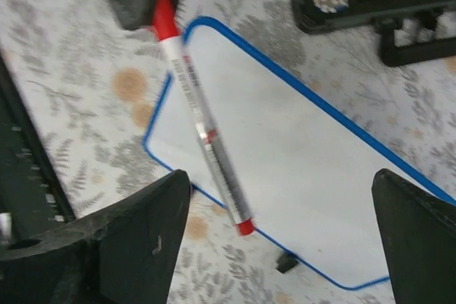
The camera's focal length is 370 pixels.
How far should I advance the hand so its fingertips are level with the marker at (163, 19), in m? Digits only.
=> 0.061
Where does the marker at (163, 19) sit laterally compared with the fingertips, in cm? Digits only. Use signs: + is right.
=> -5.2
